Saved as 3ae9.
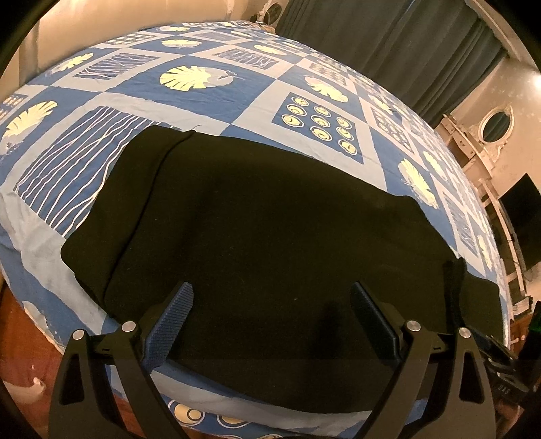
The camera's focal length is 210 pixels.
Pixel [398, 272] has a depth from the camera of 7 inches.
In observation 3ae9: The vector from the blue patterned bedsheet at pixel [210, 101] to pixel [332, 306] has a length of 11 inches.
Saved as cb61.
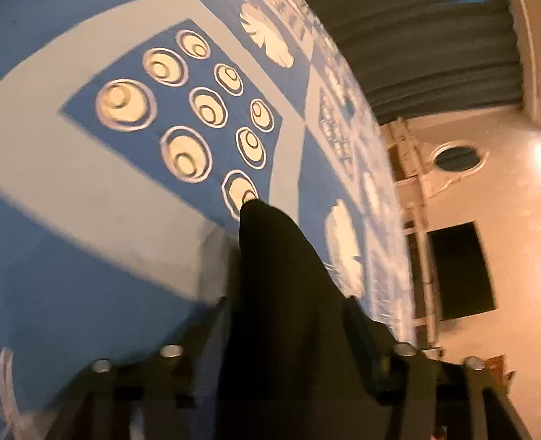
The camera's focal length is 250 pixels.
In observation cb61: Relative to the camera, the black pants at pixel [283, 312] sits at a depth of 4 inches.
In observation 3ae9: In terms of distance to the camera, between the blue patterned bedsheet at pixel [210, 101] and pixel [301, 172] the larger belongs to the blue patterned bedsheet at pixel [210, 101].
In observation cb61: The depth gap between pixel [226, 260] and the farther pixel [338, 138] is 11 inches.
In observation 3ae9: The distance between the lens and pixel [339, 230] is 6 inches.
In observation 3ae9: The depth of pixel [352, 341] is 5 inches.
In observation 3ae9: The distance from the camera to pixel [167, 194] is 5 inches.
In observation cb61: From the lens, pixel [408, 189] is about 86 inches away.
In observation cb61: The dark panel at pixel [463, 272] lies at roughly 62 inches from the camera.
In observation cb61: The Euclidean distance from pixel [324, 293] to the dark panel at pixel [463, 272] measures 84 inches.
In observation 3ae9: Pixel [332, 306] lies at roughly 5 inches from the camera.
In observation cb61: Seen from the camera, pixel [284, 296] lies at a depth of 4 inches.
